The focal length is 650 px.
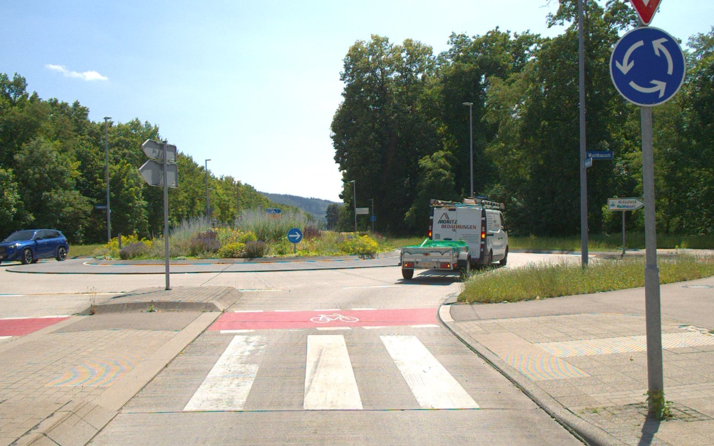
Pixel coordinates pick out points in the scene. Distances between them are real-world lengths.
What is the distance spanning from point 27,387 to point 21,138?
60.8 meters

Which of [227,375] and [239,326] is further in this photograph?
[239,326]

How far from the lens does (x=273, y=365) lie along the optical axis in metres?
7.10

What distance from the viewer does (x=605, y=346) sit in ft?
25.0

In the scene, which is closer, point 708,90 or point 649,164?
point 708,90

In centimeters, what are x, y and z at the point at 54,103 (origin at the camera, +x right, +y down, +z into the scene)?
(-3459, -1296, 7417)

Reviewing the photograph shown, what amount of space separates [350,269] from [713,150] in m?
30.4

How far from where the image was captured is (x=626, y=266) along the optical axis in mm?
16795

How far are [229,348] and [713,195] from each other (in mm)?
40585

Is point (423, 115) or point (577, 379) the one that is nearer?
point (577, 379)

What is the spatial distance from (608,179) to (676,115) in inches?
229

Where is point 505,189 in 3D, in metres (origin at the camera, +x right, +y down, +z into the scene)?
(11.84, -2.53, 51.93)

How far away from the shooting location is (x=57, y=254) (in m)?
33.0

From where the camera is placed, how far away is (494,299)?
41.1 ft

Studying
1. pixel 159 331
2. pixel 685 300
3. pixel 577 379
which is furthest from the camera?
pixel 685 300

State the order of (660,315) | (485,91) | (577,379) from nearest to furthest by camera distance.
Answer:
(577,379) → (660,315) → (485,91)

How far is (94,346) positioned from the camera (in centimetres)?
802

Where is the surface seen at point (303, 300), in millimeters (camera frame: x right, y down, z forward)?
(-1096, 1512, 13200)

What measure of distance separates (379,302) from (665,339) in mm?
6055

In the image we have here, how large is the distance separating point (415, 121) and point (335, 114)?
377 inches

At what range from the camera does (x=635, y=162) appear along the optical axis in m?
49.4

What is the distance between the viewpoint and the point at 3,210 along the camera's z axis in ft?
171

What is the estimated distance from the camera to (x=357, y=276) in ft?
60.0
